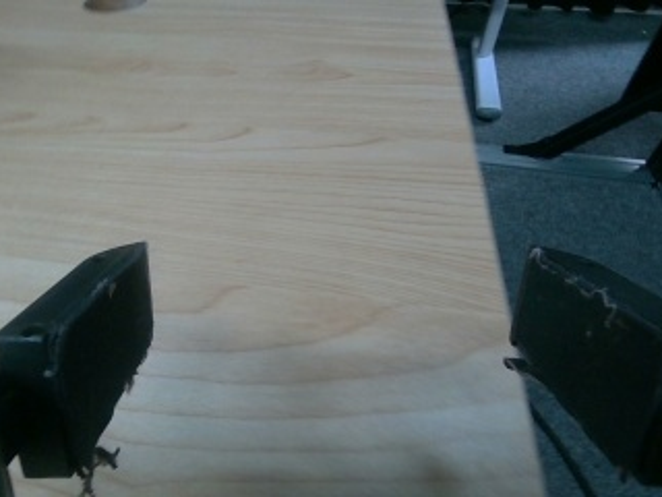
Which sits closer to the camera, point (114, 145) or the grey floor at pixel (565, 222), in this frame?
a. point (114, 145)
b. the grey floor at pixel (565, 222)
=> a. point (114, 145)
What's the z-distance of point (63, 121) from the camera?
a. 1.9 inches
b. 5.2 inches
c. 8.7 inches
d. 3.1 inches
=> c. 8.7 inches
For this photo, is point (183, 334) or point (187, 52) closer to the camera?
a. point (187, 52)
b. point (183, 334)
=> b. point (183, 334)
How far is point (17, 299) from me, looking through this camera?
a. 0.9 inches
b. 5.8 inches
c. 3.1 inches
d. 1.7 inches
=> b. 5.8 inches
